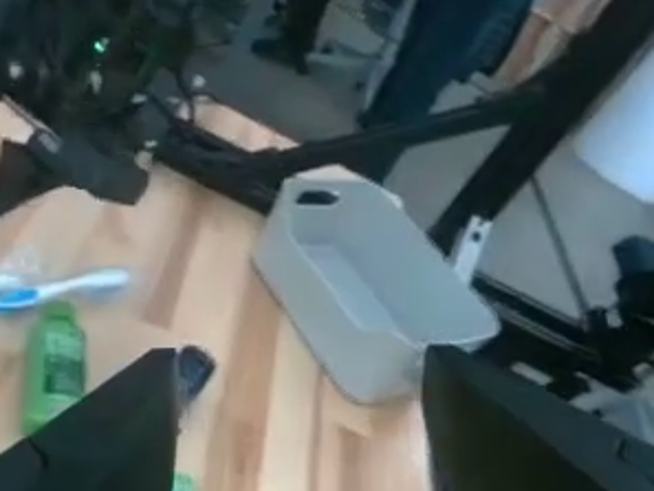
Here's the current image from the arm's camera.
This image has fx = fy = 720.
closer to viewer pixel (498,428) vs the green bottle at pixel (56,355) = pixel (498,428)
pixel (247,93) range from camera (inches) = 115
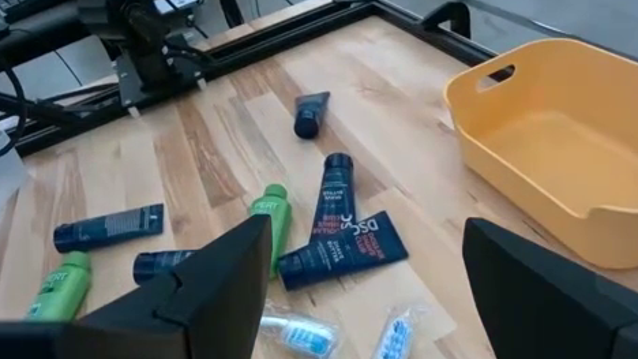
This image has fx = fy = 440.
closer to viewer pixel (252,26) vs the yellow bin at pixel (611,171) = yellow bin at pixel (611,171)
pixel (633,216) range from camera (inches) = 10
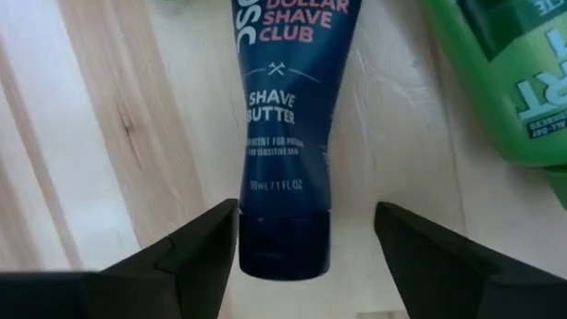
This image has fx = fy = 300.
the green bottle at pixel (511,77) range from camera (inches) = 3
